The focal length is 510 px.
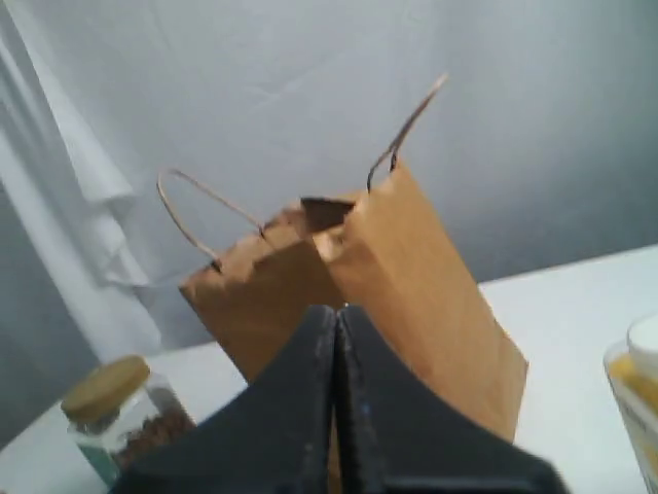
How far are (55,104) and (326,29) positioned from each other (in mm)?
588

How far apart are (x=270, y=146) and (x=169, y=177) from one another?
0.845ft

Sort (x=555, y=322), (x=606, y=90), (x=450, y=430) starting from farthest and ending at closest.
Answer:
(x=606, y=90) → (x=555, y=322) → (x=450, y=430)

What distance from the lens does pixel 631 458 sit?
15.58 inches

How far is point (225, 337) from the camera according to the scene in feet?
1.314

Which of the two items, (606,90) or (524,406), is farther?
(606,90)

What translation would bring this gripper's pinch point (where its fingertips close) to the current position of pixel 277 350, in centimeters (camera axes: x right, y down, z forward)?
(-4.0, 6.0, 26.0)

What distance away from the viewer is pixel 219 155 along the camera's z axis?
107.6 centimetres

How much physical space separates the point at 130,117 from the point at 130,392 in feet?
2.288

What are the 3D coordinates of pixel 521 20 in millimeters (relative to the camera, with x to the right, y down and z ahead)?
(311, -330, 823)

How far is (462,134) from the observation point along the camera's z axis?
929 millimetres

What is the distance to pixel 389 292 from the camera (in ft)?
1.092

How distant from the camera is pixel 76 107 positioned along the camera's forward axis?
1.102 metres

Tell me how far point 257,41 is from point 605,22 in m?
0.585

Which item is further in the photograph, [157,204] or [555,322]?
[157,204]

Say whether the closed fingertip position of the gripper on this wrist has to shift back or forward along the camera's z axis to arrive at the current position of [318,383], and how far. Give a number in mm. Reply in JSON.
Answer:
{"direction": "back", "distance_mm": 39}

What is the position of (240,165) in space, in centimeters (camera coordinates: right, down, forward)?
(-18.7, -12.8, 107.3)

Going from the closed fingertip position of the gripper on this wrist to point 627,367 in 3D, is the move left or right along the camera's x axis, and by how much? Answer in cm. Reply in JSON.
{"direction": "right", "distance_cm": 17.4}

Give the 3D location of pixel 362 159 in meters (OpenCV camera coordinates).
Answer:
(0.067, -0.131, 1.000)

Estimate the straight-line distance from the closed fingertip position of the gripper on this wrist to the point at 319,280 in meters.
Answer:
0.215

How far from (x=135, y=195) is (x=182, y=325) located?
343mm

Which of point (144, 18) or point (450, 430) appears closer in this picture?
point (450, 430)

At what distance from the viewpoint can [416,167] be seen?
3.213 ft

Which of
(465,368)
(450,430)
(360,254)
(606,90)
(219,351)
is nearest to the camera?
(450,430)

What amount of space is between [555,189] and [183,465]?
96.7 cm

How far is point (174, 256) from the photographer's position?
1189 mm

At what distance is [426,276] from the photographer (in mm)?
372
